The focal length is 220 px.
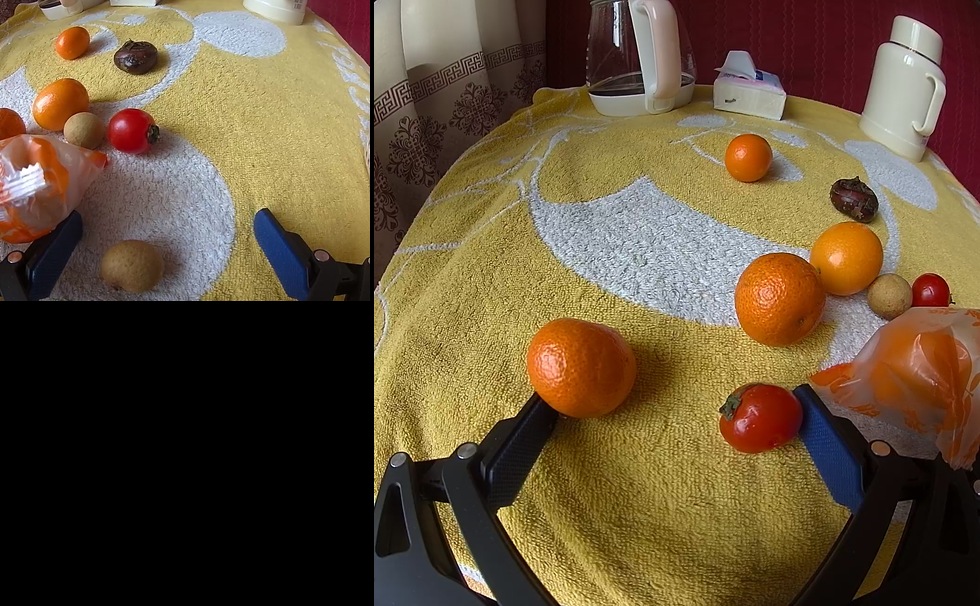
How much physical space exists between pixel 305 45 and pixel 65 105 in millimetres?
307

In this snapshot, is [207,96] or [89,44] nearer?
[207,96]

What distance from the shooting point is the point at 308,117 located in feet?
0.539

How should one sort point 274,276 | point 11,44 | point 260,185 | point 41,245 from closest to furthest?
point 41,245 → point 274,276 → point 260,185 → point 11,44

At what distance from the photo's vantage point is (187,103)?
6.53 inches

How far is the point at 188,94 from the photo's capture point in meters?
0.171

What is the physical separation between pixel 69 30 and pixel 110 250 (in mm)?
228

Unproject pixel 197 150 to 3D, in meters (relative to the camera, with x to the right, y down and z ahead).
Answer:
(0.008, 0.000, 0.141)

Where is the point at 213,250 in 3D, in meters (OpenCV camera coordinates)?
(0.016, 0.052, 0.104)

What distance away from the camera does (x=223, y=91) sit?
0.176 metres

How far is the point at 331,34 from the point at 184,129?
0.392 metres

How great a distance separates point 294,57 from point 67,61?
10.77 inches

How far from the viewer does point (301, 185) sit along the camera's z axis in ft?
0.418

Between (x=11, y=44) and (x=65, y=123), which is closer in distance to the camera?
(x=65, y=123)

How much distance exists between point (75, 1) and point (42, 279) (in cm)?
39.6

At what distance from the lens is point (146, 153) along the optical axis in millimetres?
138

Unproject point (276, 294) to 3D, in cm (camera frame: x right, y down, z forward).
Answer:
(5.1, 7.6, 8.9)

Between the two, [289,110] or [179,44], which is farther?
[179,44]

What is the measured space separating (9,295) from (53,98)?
4.89 inches

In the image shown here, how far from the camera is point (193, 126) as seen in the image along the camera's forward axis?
15.3 cm

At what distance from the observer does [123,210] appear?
4.53 inches

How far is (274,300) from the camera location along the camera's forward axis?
0.087 m

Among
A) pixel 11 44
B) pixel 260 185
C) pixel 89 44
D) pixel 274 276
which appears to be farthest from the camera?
pixel 11 44
